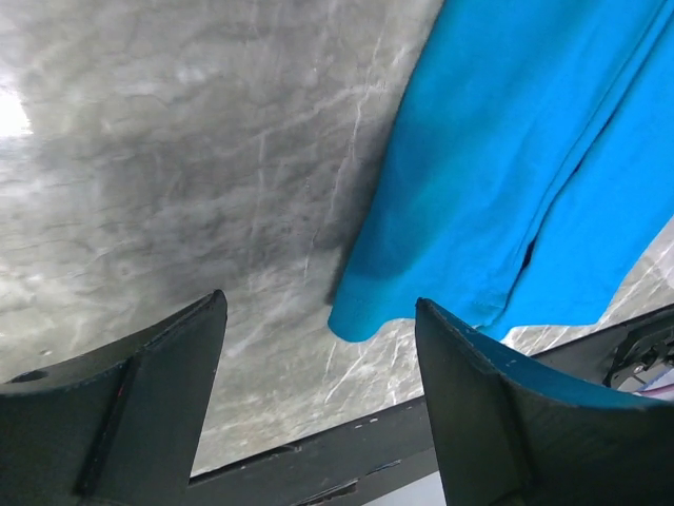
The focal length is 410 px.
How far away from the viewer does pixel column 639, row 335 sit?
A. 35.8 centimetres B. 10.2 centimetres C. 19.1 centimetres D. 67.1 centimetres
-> A. 35.8 centimetres
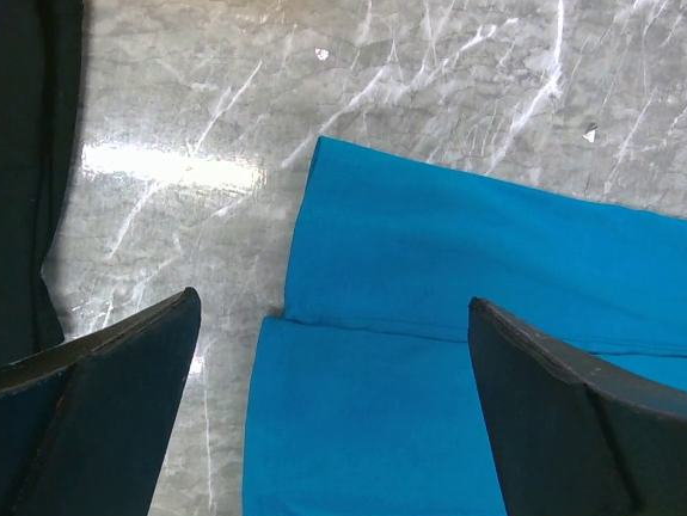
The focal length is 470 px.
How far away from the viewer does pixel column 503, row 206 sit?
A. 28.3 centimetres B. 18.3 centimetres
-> A. 28.3 centimetres
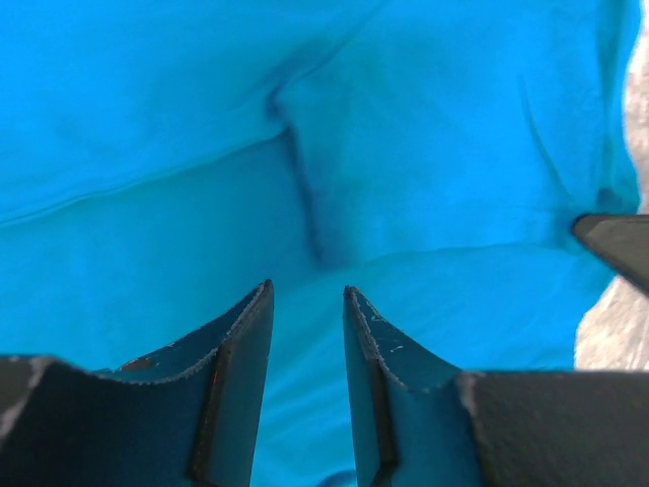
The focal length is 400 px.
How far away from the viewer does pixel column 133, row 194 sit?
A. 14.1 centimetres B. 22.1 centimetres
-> A. 14.1 centimetres
